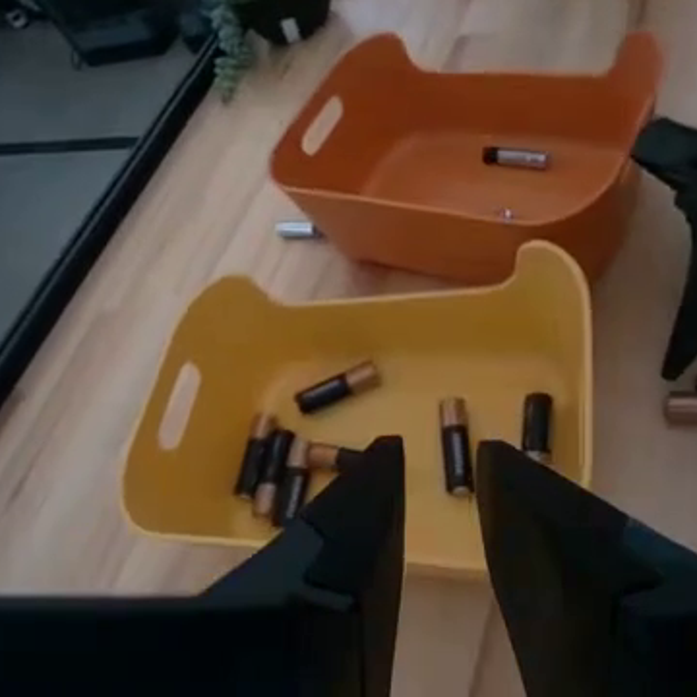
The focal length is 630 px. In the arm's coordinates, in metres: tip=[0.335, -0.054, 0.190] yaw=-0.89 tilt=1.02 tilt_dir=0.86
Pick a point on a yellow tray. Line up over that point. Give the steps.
Yellow tray: at (335, 368)
Going straight down, the gripper lands at: (537, 668)
Error right in the picture ~ -0.090 m
Error up in the picture ~ 0.163 m
Picture right, in the arm's axes = (cos(yaw), sin(yaw)) = (cos(-0.89), sin(-0.89)) = (0.629, -0.777)
Picture up, in the arm's axes = (-sin(yaw), cos(yaw)) = (0.777, 0.629)
Move = error right * picture right + error up * picture up = -0.090 * (0.629, -0.777) + 0.163 * (0.777, 0.629) = (0.070, 0.172) m
Target = tip + move = (0.335, -0.054) + (0.070, 0.172) = (0.405, 0.118) m
Distance to move = sqrt(0.070**2 + 0.172**2) = 0.186 m
Lined up before the move (within 0.02 m)? 0.186 >= 0.02, so no
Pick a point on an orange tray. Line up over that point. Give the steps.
Orange tray: at (395, 184)
Going straight down, the gripper lands at: (537, 668)
Error right in the picture ~ -0.050 m
Error up in the picture ~ 0.309 m
Picture right, in the arm's axes = (cos(yaw), sin(yaw)) = (cos(-0.89), sin(-0.89)) = (0.629, -0.777)
Picture up, in the arm's axes = (-sin(yaw), cos(yaw)) = (0.777, 0.629)
Move = error right * picture right + error up * picture up = -0.050 * (0.629, -0.777) + 0.309 * (0.777, 0.629) = (0.209, 0.233) m
Target = tip + move = (0.335, -0.054) + (0.209, 0.233) = (0.544, 0.179) m
Distance to move = sqrt(0.209**2 + 0.233**2) = 0.313 m
Lined up before the move (within 0.02 m)? 0.313 >= 0.02, so no
